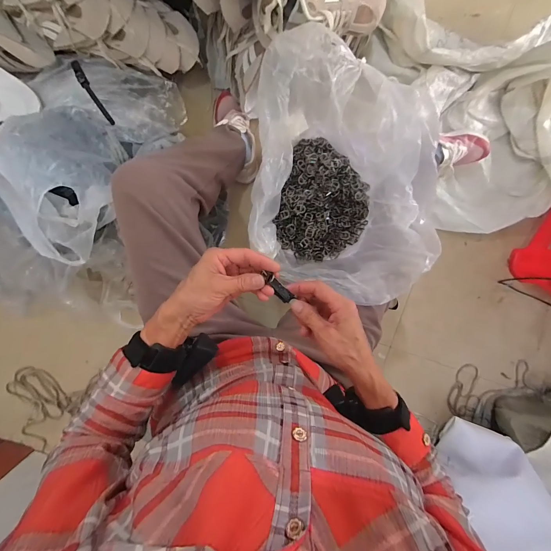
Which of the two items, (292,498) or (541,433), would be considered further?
(541,433)

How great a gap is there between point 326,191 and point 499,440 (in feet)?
2.94

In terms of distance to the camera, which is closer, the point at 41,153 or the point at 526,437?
the point at 41,153

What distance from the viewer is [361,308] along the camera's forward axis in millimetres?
558

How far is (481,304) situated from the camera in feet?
3.04

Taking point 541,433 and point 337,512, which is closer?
point 337,512

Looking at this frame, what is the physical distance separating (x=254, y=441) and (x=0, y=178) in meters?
0.55

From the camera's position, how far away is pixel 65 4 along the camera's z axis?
53.2cm

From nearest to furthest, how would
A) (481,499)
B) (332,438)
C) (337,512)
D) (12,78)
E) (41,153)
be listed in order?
(337,512) → (332,438) → (41,153) → (12,78) → (481,499)

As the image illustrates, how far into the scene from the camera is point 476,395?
3.147 ft

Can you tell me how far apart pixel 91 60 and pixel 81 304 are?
573 mm

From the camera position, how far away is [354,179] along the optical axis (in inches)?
23.39

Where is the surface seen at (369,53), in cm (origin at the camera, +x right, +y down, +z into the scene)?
(25.0, -58.8, 75.3)

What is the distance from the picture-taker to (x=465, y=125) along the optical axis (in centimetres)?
81.9

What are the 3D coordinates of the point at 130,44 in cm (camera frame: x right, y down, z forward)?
(-30.5, -48.7, 59.9)

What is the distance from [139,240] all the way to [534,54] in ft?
3.55

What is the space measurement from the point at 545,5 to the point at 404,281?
1.21m

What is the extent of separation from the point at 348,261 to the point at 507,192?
2.106ft

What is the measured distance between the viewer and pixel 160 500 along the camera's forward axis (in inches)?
7.40

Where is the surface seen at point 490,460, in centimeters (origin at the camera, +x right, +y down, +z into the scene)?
(62.3, 53.5, 82.3)

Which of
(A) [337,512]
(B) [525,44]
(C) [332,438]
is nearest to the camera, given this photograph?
(A) [337,512]

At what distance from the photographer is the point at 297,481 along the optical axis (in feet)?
0.71

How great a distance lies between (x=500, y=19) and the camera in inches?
32.89
